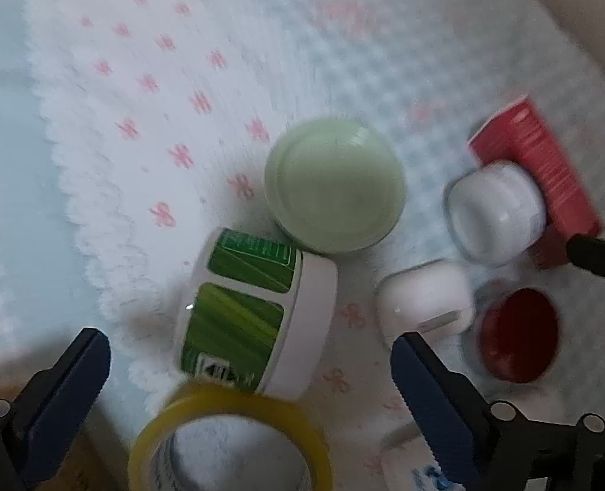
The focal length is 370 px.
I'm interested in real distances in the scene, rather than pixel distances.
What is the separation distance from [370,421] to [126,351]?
145 mm

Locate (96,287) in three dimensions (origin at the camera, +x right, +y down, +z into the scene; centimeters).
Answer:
(-11.8, 2.5, 18.8)

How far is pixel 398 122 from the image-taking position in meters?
0.231

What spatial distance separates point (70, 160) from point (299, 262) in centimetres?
16.6

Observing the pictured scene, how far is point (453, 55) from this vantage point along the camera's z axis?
0.250 meters

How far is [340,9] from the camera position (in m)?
0.246

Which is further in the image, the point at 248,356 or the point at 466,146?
the point at 466,146

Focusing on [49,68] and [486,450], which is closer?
[486,450]

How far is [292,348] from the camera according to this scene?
13.8 centimetres

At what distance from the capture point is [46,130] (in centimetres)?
19.9

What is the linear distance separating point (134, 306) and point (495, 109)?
28.5 centimetres

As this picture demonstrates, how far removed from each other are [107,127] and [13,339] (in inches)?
5.99

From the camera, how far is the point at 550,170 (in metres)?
0.187

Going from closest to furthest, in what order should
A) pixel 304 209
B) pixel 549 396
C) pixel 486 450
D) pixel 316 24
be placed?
pixel 486 450
pixel 304 209
pixel 549 396
pixel 316 24

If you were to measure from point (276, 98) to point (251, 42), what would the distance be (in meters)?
0.052

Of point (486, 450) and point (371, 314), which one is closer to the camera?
point (486, 450)

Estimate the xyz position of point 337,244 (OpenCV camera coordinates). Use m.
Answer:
(0.016, 0.000, 0.171)

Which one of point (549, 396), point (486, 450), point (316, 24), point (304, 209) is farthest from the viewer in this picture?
point (316, 24)

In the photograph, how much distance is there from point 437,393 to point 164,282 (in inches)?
6.20

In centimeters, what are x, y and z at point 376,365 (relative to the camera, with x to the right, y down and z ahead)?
(4.4, 6.8, 20.1)

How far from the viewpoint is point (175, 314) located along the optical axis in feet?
0.630

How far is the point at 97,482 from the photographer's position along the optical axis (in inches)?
5.87

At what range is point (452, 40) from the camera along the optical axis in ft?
0.833
